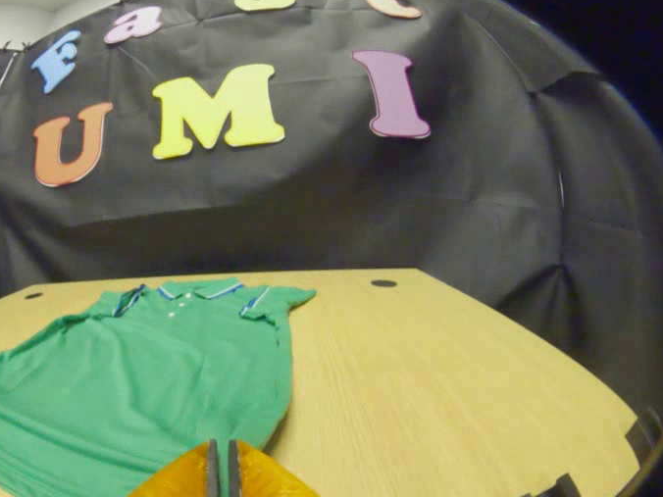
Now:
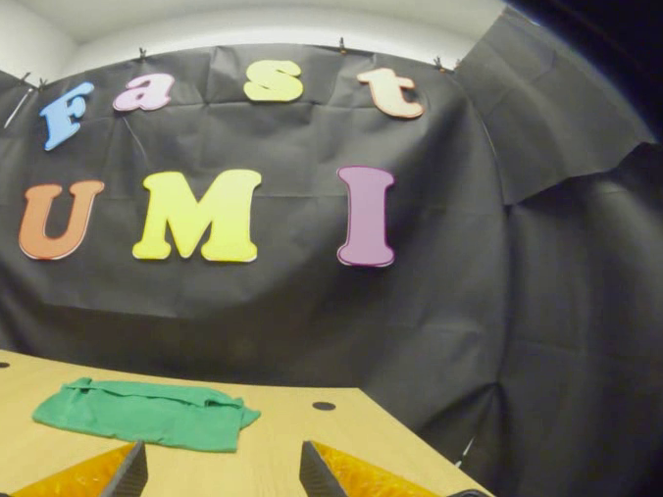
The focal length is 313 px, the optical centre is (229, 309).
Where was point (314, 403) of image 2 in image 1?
[372, 281]
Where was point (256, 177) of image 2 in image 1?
[268, 69]
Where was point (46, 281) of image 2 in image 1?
[69, 204]
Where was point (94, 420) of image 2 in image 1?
[132, 315]
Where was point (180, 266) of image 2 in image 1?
[205, 157]
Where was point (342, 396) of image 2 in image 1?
[401, 275]
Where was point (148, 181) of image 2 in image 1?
[157, 91]
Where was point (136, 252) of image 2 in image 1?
[157, 153]
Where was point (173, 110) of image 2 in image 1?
[167, 31]
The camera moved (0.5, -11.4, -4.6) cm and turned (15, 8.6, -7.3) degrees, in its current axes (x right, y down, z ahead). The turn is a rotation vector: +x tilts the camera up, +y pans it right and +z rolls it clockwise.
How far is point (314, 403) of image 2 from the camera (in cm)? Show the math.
Same point in image 1: (372, 281)
Lens distortion: too large to triangulate
Depth by eye ~ 65.5 cm
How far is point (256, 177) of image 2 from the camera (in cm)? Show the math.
Same point in image 1: (268, 69)
Lens distortion: too large to triangulate
Depth by eye ~ 80.4 cm
